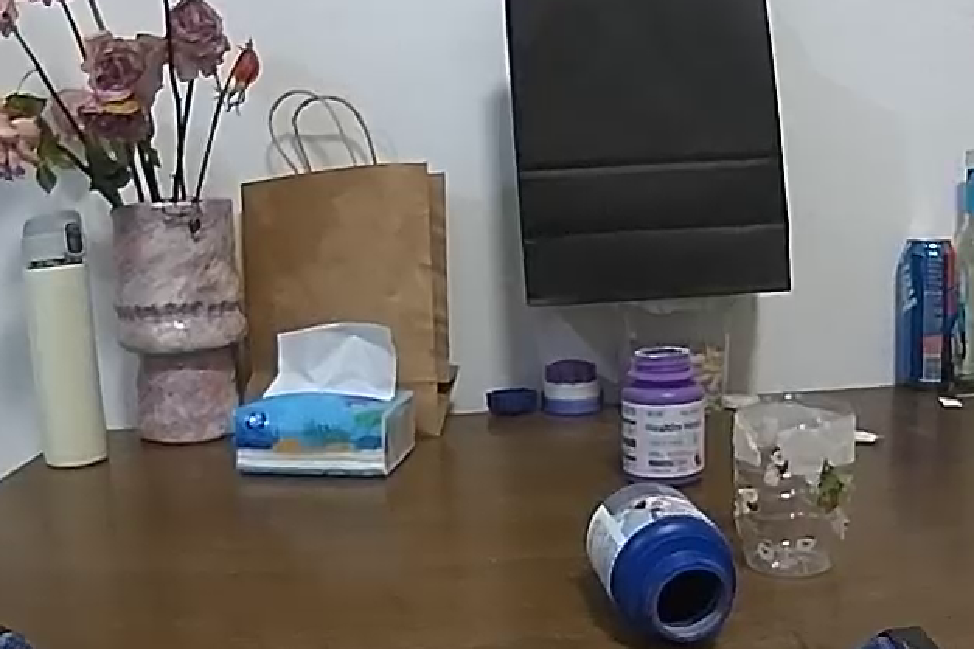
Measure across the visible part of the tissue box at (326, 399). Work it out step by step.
True size ≈ 13.7 cm
Edges: (252, 399), (413, 399)
Size in the image = 413 − 252 = 161 px
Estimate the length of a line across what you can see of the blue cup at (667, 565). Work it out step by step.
True size ≈ 6.5 cm
Edges: (604, 599), (725, 535)
Size in the image = √((725 − 604)² + (599 − 535)²) = 137 px
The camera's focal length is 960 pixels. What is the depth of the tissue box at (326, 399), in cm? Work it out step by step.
Depth = focal length × true size ÷ size in the image = 960 × 13.7 ÷ 161 = 81.7 cm
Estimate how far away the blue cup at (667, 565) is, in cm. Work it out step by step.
Depth = focal length × true size ÷ size in the image = 960 × 6.5 ÷ 137 = 45.5 cm
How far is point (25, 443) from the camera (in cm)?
104.4
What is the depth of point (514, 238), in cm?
99.7
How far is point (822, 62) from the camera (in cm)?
96.1
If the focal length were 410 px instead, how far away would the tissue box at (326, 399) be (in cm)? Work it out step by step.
Depth = focal length × true size ÷ size in the image = 410 × 13.7 ÷ 161 = 34.9 cm
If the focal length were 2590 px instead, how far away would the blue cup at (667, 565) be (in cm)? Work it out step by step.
Depth = focal length × true size ÷ size in the image = 2590 × 6.5 ÷ 137 = 122.9 cm
